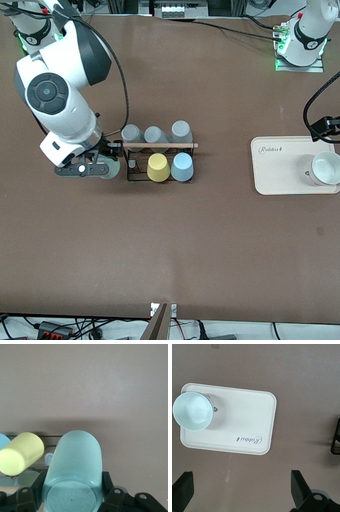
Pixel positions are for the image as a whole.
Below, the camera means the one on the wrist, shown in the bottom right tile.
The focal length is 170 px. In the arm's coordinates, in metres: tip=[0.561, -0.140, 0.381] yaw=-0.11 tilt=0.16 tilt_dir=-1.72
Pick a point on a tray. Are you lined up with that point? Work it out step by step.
Tray: pixel (244, 418)
Going straight down, the gripper lands at: (250, 401)
Offset right in the picture ≈ -0.022 m
Offset up in the picture ≈ -0.055 m
Picture right, in the arm's axes = (cos(yaw), sin(yaw)) = (cos(-0.11), sin(-0.11)) = (0.994, -0.110)
Picture up, in the arm's axes = (-sin(yaw), cos(yaw)) = (0.110, 0.994)
Move = offset right × picture right + offset up × picture up = -0.022 × (0.994, -0.110) + (-0.055) × (0.110, 0.994) = (-0.028, -0.052) m
Goal = tip + move = (0.561, -0.140) + (-0.028, -0.052) = (0.533, -0.192) m
Distance to move = √((-0.028)² + (-0.052)²) = 0.059 m
Lined up (within 0.02 m)? 0.059 ≥ 0.02, so no
